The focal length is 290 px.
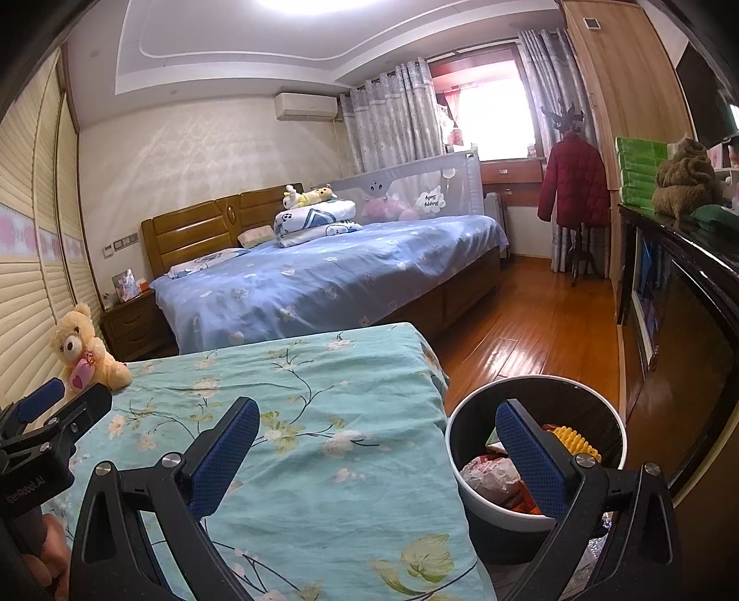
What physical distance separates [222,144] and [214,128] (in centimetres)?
19.3

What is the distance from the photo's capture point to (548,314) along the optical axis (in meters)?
1.292

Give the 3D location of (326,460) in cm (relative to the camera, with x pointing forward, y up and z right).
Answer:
(22.4, -12.4, -4.1)

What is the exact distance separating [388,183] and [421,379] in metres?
2.042

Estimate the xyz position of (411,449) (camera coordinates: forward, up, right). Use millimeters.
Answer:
(224, -111, 32)

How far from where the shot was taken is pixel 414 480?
19.5 centimetres

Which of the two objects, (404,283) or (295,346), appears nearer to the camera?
(295,346)

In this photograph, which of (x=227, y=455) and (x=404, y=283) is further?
(x=404, y=283)

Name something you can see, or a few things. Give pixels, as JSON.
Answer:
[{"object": "half-hidden bin", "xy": [614, 416]}]

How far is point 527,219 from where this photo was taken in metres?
2.110

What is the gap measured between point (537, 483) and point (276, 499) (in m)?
0.201

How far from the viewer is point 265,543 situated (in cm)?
15.0

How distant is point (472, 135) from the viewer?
221.2 cm

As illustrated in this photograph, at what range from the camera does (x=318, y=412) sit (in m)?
0.290

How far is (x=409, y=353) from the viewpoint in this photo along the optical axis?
365 millimetres

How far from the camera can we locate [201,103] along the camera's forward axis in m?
1.658

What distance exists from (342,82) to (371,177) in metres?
1.505

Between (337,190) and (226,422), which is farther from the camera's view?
(337,190)
